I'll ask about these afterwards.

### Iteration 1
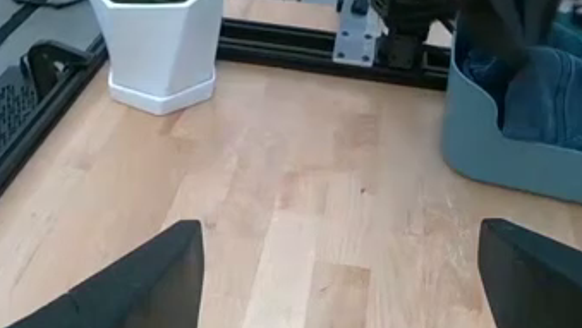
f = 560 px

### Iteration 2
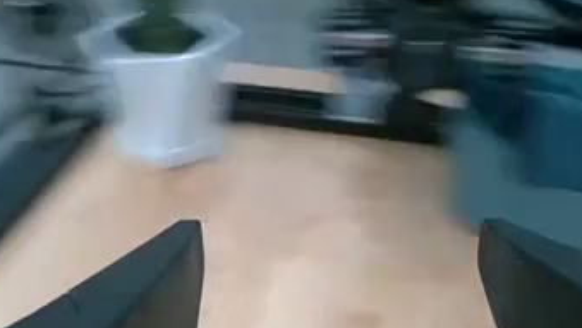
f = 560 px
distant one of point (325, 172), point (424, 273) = point (325, 172)
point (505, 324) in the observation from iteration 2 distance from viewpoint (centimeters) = 10
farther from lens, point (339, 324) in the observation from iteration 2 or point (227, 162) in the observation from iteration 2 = point (227, 162) in the observation from iteration 2
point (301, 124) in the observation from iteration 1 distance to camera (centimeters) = 62
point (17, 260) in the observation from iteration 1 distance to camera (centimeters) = 47
